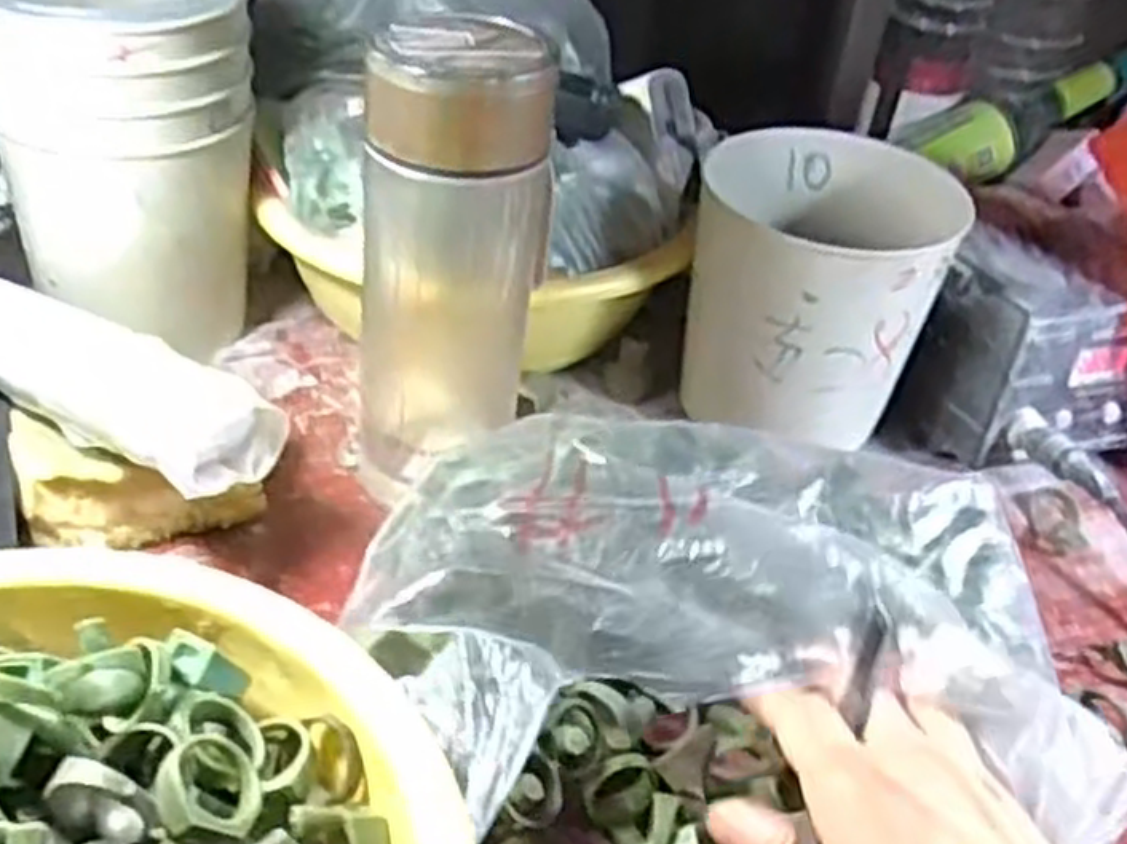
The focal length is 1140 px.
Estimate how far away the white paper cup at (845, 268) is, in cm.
53.7
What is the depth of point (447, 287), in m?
0.421
